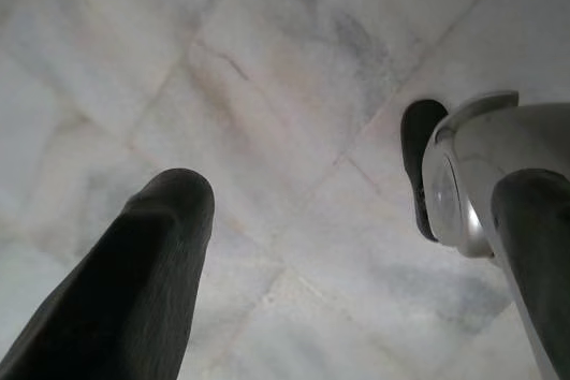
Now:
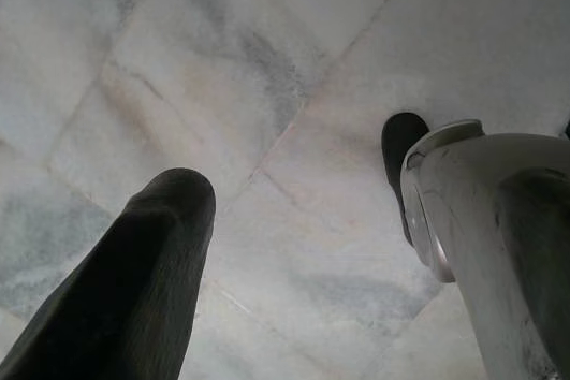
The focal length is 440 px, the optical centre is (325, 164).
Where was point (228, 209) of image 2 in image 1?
[309, 195]
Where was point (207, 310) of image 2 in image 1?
[282, 296]
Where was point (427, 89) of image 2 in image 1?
[529, 78]
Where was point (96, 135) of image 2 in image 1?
[179, 116]
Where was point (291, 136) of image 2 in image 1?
[379, 123]
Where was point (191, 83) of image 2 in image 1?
[279, 65]
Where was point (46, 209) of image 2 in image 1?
[127, 188]
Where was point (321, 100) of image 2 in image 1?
[414, 86]
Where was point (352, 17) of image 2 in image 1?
[453, 0]
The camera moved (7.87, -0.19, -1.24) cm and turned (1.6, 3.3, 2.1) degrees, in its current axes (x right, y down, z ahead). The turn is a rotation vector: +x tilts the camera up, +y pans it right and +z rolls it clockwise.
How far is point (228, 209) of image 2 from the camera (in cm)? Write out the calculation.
In image 1: (309, 195)
Lens distortion: small
With the camera's turn undone = (309, 195) rotated by (-1.6, -3.3, -2.1) degrees = (285, 209)
Parallax in x = 285 − 228 = 57 px
Pixels from centre = 285 − 325 = -40 px
Depth = (focal length × move right − pixels from centre × move ahead) / parallax = (440 × 7.87 − (-40) × (-1.24)) / 57 = (3462.8 − 49.6) / 57 = 3413.2 / 57 = 59.9 cm
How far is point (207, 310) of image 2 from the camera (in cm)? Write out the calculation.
In image 1: (282, 296)
Lens distortion: small
With the camera's turn undone = (282, 296) rotated by (-1.6, -3.3, -2.1) degrees = (261, 312)
Parallax in x = 261 − 207 = 54 px
Pixels from centre = 261 − 325 = -64 px
Depth = (focal length × move right − pixels from centre × move ahead) / parallax = (440 × 7.87 − (-64) × (-1.24)) / 54 = (3462.8 − 79.36) / 54 = 3383.44 / 54 = 62.7 cm
